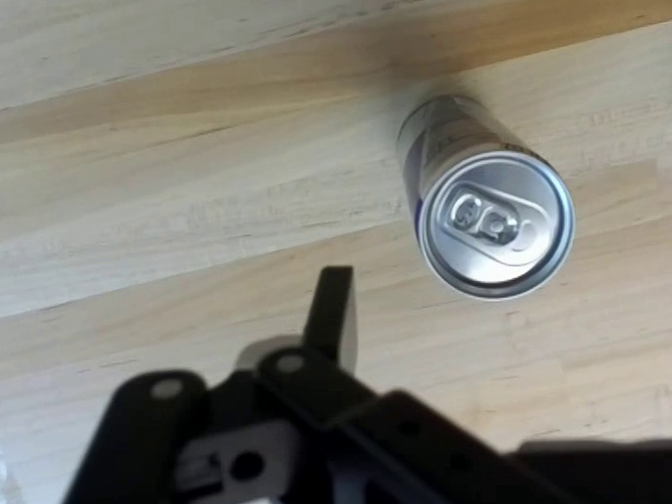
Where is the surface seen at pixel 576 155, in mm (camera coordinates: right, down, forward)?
(121, -49, 341)

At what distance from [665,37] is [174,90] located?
23.6 centimetres

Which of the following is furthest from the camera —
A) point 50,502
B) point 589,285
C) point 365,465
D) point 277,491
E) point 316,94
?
point 50,502

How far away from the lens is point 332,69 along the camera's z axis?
33.0cm

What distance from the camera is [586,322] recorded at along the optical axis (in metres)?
0.372

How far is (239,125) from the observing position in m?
0.341

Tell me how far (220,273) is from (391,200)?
9.5 cm

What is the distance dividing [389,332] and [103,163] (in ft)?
0.545

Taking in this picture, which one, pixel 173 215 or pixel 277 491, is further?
pixel 173 215

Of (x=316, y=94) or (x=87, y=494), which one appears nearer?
(x=87, y=494)

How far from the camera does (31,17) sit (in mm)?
327

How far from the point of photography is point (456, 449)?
89mm

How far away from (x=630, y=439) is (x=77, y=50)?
356 millimetres

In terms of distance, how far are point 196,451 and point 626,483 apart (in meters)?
0.062

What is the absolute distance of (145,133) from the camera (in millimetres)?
343

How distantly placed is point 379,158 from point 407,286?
70mm

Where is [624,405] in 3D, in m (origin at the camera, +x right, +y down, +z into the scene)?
(0.164, 0.088, 0.388)

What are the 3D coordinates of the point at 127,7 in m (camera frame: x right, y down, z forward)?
(-0.093, -0.111, 0.324)

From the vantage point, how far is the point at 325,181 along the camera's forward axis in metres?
0.349

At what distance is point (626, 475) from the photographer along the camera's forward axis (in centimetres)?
9.0

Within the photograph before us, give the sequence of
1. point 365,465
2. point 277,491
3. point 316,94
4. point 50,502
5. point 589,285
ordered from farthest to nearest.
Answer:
point 50,502, point 589,285, point 316,94, point 277,491, point 365,465

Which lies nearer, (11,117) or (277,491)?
(277,491)

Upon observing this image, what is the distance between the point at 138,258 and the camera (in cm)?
36.5
